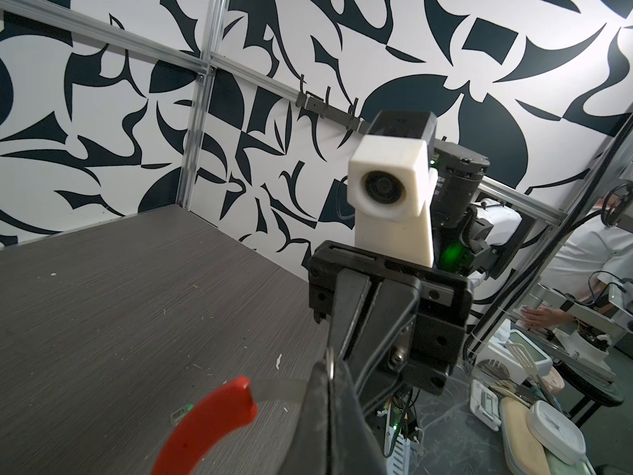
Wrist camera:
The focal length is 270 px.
Of point column 170, row 113 and point column 114, row 280, the one farther from the camera is point column 170, row 113.
The range from the camera to point column 199, row 411 is 11 centimetres.
Point column 518, row 265 is at a depth of 66 centimetres.
